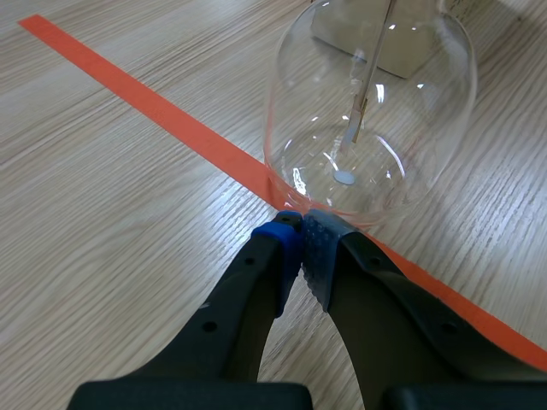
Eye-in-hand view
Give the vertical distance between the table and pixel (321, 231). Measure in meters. 0.043 m
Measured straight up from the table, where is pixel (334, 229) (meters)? 0.047 m
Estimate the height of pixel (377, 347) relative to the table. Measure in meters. 0.051 m
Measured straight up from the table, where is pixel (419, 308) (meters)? 0.072 m
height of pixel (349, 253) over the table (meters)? 0.054 m
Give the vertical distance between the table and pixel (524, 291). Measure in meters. 0.000 m
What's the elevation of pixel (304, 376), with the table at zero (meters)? 0.000 m
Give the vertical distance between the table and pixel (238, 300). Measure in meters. 0.068 m
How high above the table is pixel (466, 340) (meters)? 0.078 m
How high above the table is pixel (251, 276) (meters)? 0.061 m
